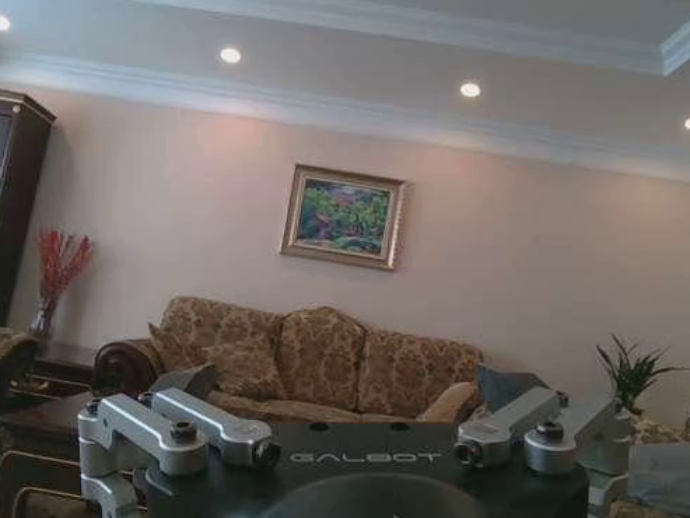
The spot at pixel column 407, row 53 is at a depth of 3.1 meters.
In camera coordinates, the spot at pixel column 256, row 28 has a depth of 3.1 meters.
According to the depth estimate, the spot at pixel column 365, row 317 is 3.7 meters from the camera.
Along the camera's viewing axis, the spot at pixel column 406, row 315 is 3.7 meters out.
